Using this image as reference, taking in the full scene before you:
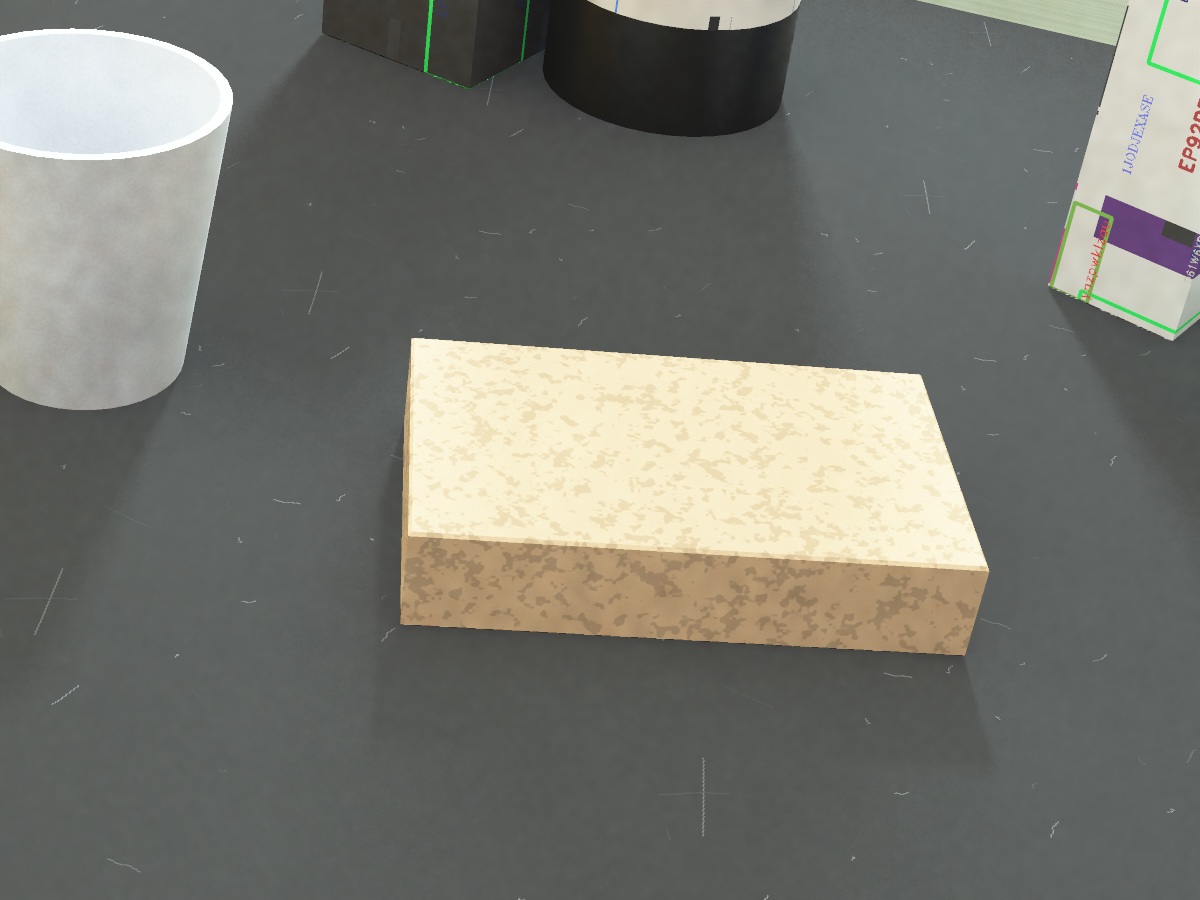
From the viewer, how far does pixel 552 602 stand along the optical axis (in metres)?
0.493

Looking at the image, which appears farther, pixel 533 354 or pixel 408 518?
pixel 533 354

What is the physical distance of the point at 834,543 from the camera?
496 mm

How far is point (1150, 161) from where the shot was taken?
2.079 ft

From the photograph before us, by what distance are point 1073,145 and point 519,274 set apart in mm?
242

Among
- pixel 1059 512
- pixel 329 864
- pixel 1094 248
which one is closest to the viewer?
pixel 329 864

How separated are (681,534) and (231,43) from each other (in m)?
0.339

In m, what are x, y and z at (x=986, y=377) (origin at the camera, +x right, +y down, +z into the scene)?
(0.115, -0.021, 0.622)

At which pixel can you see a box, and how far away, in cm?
[681, 501], 50.2 cm

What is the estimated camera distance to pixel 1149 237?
0.644 meters

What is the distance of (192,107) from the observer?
553 millimetres

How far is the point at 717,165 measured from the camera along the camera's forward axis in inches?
28.16

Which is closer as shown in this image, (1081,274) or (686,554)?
(686,554)

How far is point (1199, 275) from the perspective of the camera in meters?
0.644

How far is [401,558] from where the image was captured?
0.513 meters

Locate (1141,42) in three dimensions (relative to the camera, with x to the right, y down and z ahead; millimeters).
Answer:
(160, -121, 620)

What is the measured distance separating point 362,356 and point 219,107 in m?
0.090

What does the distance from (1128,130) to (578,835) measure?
1.009 feet
